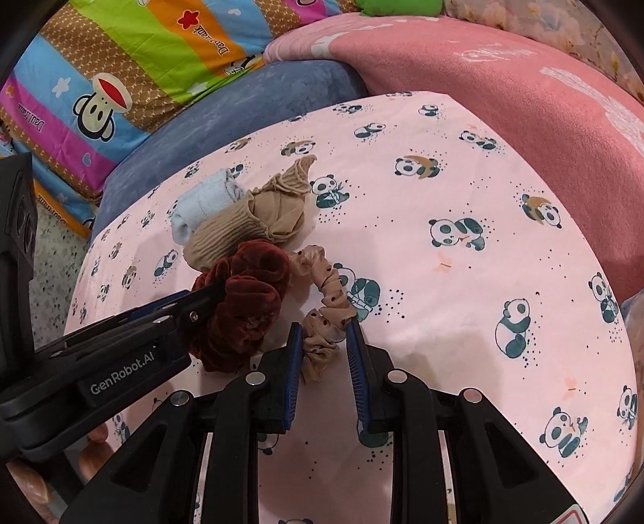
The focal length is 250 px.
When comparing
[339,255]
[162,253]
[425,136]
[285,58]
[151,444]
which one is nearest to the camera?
[151,444]

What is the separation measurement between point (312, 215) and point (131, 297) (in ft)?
0.641

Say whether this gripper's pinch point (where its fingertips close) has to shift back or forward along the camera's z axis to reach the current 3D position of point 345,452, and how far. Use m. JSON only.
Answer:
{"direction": "back", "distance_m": 0.035}

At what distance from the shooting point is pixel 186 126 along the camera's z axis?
1.523 feet

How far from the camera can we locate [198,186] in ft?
0.574

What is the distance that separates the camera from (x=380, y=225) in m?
0.149

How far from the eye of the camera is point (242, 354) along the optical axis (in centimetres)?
11.3

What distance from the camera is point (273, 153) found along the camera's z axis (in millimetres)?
225

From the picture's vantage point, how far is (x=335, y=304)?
0.124 m

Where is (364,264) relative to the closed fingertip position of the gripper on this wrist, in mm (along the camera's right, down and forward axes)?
(22, -41, 10)

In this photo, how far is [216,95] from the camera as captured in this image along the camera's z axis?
1.807 feet

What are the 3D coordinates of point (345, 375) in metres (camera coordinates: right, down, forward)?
(0.011, 0.050, 0.114)

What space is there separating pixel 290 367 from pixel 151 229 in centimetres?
25.4

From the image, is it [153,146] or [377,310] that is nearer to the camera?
[377,310]

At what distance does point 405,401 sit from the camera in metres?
0.065

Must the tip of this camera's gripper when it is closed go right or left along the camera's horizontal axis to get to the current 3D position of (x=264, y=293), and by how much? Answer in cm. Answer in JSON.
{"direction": "left", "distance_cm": 2.7}

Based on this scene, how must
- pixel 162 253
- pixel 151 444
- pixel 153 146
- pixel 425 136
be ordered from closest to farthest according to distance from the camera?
pixel 151 444
pixel 425 136
pixel 162 253
pixel 153 146

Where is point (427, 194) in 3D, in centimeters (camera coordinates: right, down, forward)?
(6.9, -5.1, 15.1)

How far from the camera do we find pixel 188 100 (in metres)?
0.556

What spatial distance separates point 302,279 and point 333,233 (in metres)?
0.036

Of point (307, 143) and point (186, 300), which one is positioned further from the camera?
point (307, 143)

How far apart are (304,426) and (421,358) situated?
2.59 inches

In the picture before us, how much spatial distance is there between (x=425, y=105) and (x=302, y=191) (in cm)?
19.2

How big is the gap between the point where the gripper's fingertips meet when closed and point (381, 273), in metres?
0.047

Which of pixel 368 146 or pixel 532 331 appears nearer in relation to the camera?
pixel 532 331

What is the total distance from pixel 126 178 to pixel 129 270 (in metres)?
0.344

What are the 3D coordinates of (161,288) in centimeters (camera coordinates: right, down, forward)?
(-13.9, 1.5, 18.2)
